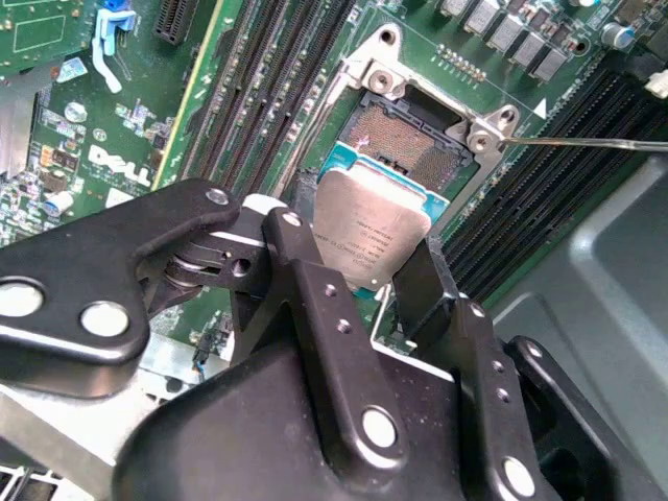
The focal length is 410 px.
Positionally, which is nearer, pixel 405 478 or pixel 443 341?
pixel 405 478

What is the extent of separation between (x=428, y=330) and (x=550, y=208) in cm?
9.9

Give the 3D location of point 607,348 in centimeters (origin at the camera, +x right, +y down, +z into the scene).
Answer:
(10.4, 3.8, 15.4)

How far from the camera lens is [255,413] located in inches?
2.39

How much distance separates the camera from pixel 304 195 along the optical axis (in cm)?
13.1

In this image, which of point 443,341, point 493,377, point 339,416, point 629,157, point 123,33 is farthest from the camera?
point 629,157

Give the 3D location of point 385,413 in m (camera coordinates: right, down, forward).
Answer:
(0.008, 0.026, 0.064)

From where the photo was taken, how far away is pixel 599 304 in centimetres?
16.6

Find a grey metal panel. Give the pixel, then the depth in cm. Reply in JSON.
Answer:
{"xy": [595, 291], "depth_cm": 17.0}

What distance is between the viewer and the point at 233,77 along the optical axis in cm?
15.0

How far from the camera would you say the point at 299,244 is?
0.329ft

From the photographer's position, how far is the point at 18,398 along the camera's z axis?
0.179 ft

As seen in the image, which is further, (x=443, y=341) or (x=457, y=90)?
(x=457, y=90)

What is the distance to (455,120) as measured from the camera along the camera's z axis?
0.529 ft

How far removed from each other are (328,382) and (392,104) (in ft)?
0.40

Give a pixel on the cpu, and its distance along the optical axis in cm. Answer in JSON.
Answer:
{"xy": [372, 236], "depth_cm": 14.1}

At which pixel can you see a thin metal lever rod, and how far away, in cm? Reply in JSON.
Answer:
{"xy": [595, 144], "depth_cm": 12.6}

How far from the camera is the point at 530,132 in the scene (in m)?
0.17

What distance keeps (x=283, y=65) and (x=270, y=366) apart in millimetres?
118

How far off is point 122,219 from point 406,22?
118 millimetres
